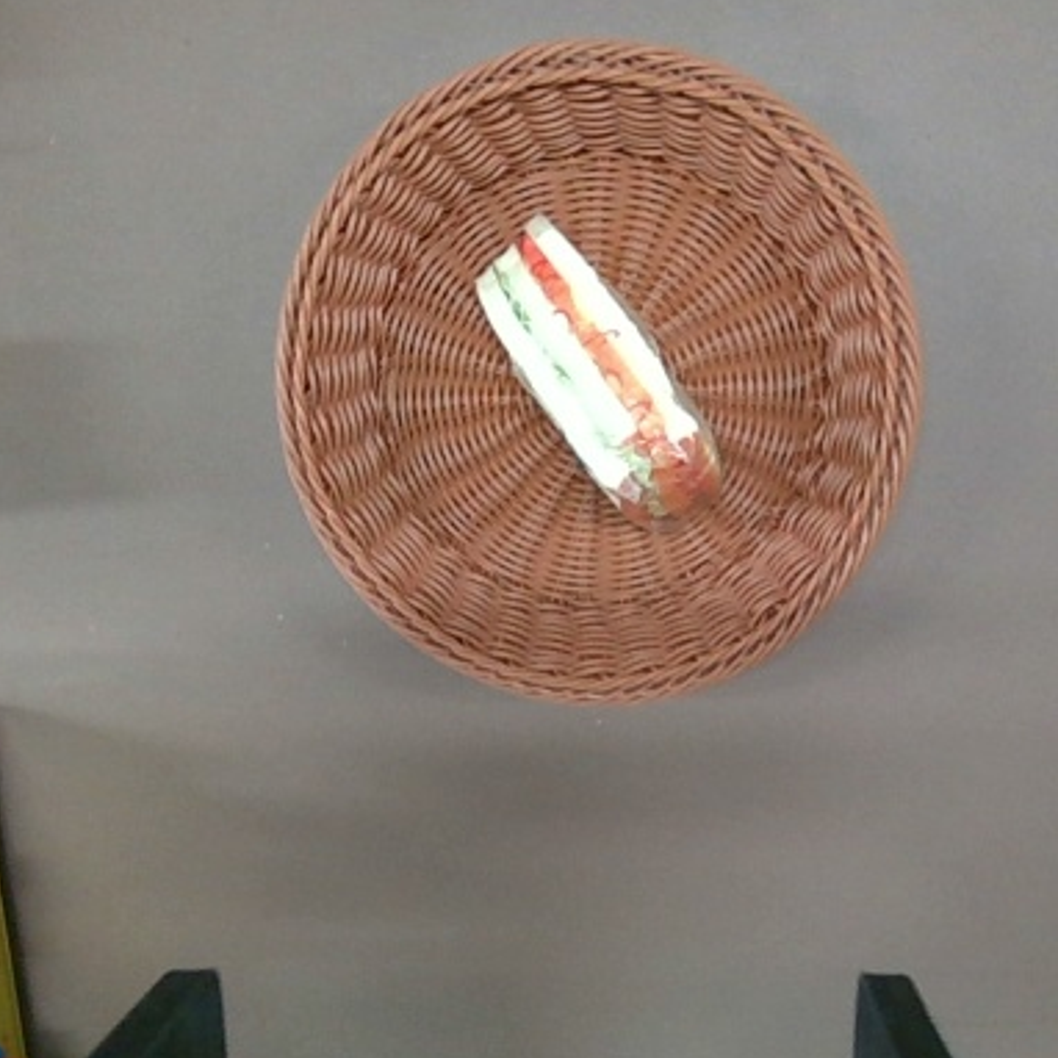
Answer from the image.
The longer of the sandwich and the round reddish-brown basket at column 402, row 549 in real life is the round reddish-brown basket.
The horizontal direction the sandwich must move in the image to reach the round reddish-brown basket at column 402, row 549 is left.
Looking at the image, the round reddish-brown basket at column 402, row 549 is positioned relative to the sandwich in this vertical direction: down.
